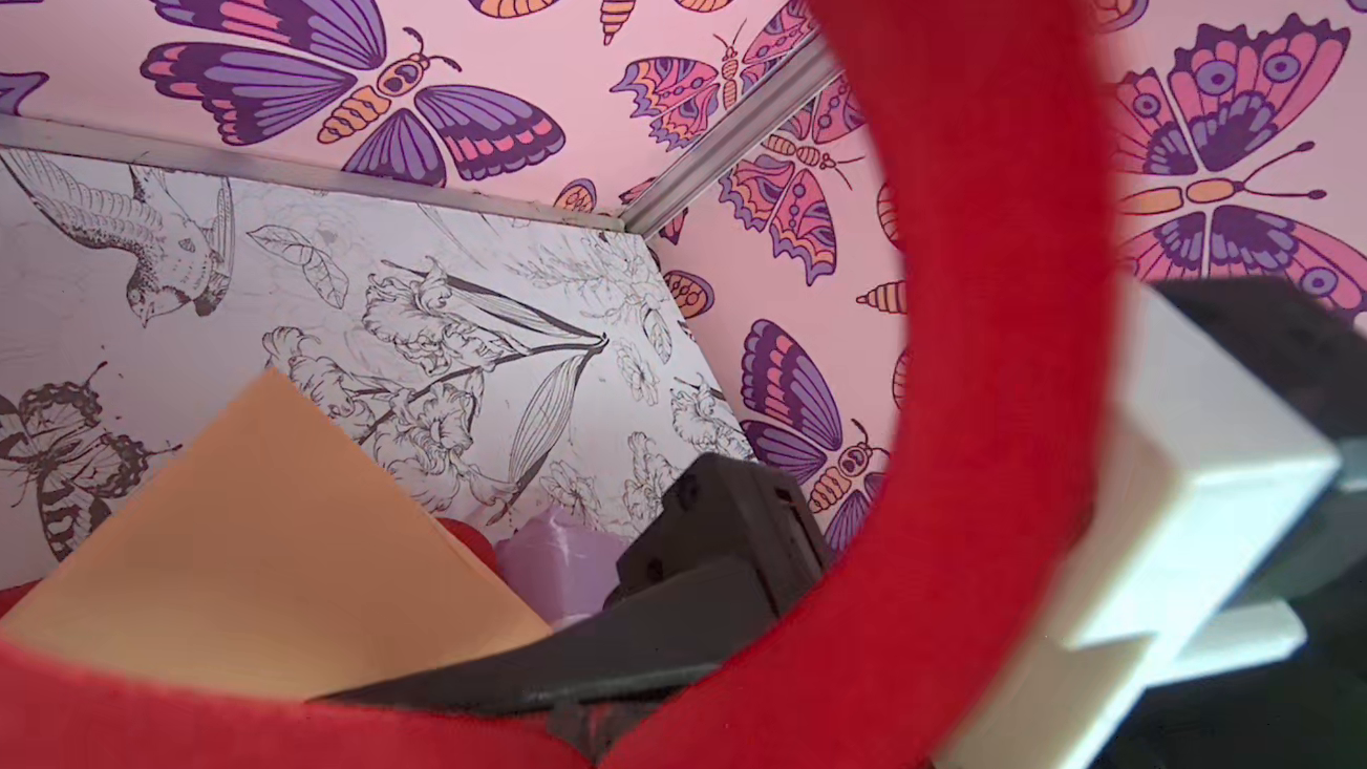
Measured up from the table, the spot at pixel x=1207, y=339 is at 32.9 cm.
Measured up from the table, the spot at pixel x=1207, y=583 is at 31.6 cm.
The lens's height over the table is 32.4 cm.
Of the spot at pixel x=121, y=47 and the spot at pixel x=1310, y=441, the spot at pixel x=121, y=47 is lower.
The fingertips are 24.8 cm off the table.
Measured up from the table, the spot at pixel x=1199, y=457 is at 32.2 cm.
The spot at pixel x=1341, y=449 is 33.2 cm above the table.
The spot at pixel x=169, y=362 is 0.0 cm above the table.
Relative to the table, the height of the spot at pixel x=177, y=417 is 0.0 cm.
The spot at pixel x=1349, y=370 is 33.7 cm above the table.
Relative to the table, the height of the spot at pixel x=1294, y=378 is 33.3 cm.
